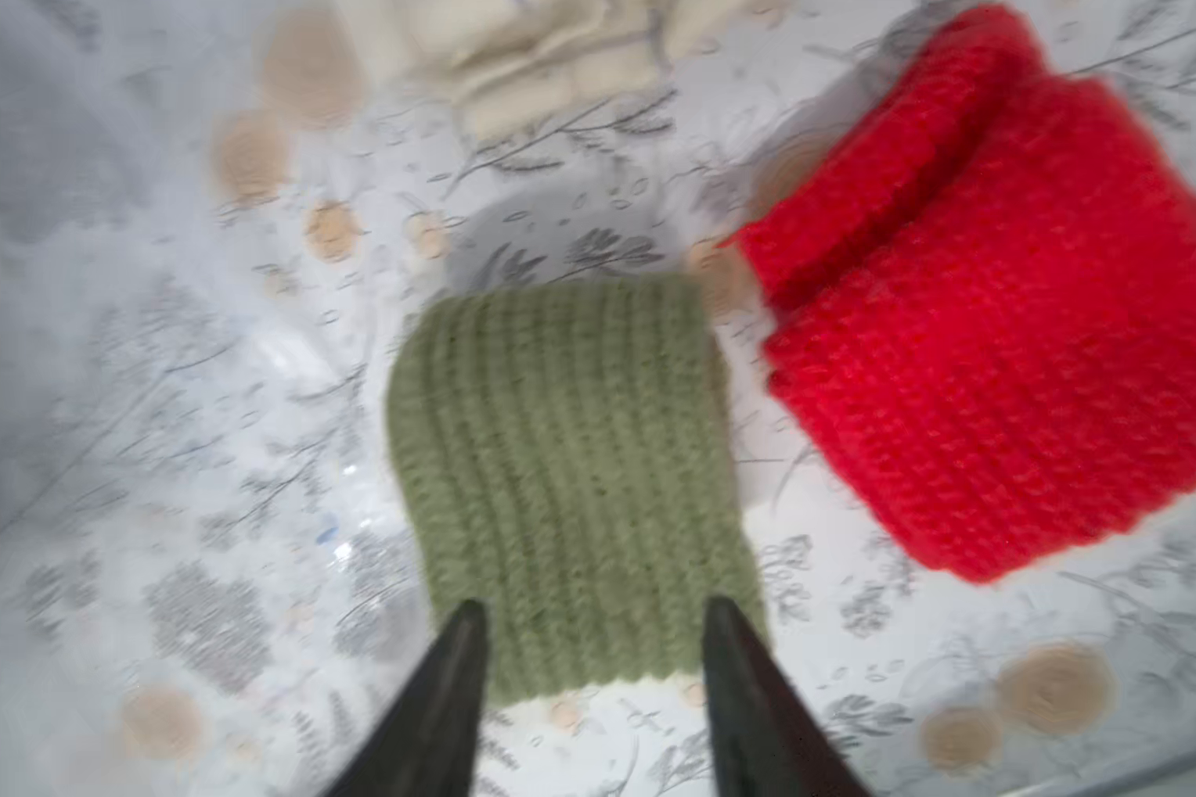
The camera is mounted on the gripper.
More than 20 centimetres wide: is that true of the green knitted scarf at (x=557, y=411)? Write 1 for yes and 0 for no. 0
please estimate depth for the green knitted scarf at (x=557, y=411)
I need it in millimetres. Estimated at 152 millimetres.
